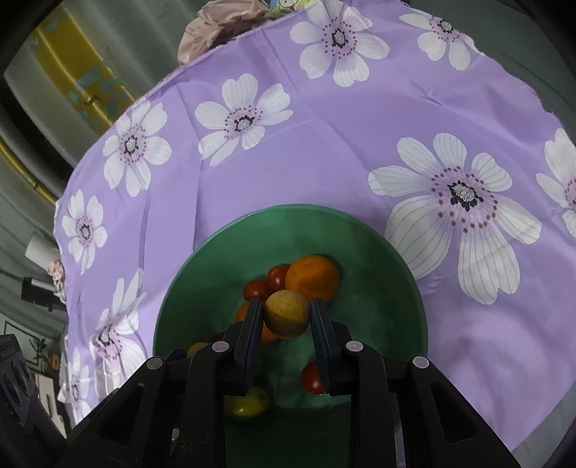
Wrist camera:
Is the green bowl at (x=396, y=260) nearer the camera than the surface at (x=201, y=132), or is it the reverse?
The green bowl at (x=396, y=260)
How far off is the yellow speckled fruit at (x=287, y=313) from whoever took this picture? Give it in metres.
0.102 metres
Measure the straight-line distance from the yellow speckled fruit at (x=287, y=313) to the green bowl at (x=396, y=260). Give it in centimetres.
6.8 centimetres
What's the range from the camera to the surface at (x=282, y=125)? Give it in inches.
15.7 inches
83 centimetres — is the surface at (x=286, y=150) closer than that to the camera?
Yes
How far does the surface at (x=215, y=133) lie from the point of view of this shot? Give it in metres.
0.468 metres
